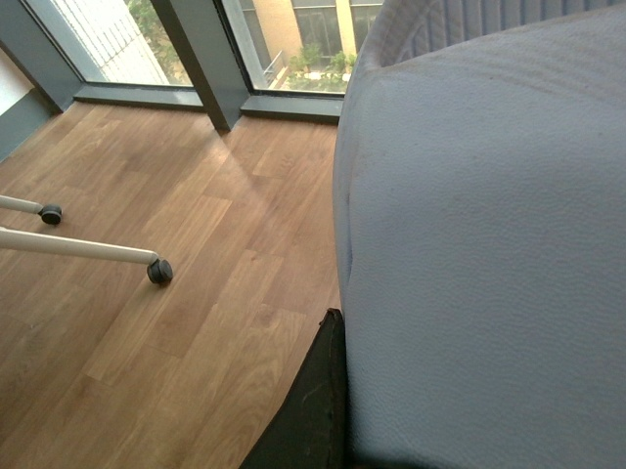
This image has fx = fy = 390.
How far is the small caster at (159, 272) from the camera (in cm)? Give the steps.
Real size ≈ 5.6 cm
Opposite edges: (147, 272), (172, 272)
Apparent size = 172 - 147 = 25 px
Distance = focal length · real size / apparent size = 390 · 5.6 / 25 = 87.4 cm
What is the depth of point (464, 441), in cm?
6.2
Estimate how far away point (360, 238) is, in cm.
7.6
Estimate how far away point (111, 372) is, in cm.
79.6
